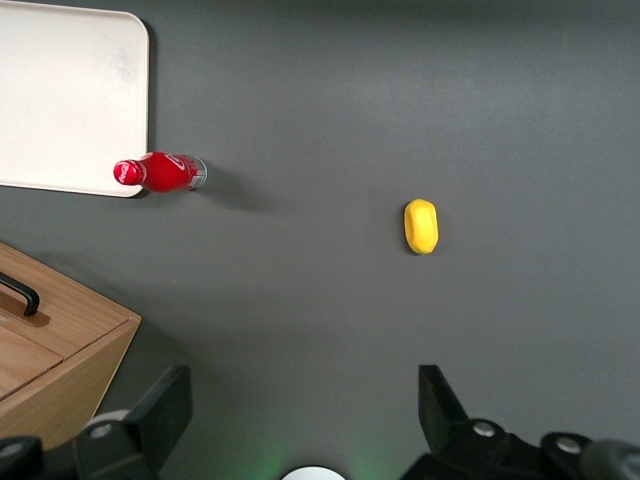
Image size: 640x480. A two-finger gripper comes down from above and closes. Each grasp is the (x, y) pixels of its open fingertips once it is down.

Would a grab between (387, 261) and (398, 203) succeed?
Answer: No

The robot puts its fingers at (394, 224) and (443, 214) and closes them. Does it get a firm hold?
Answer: Yes

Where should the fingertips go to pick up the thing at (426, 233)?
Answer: [[397, 228], [440, 223]]

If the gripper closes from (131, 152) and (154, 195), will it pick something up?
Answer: Yes

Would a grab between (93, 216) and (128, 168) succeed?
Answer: No

